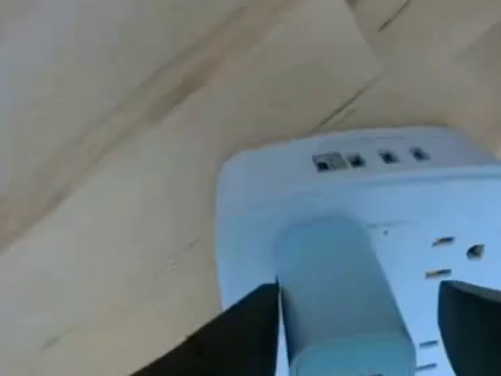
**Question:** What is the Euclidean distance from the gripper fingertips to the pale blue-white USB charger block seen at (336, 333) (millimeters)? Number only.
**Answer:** 19

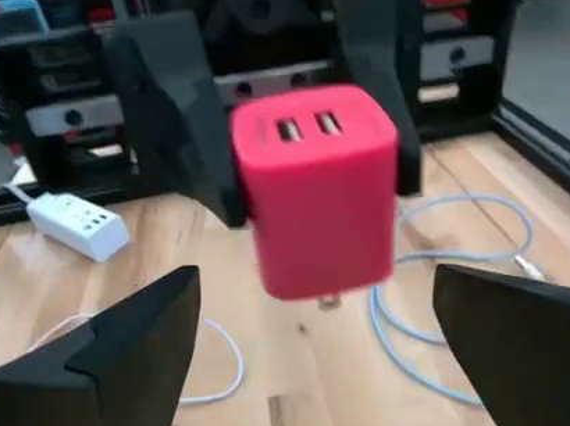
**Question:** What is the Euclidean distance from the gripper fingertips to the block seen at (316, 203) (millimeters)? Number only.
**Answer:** 27

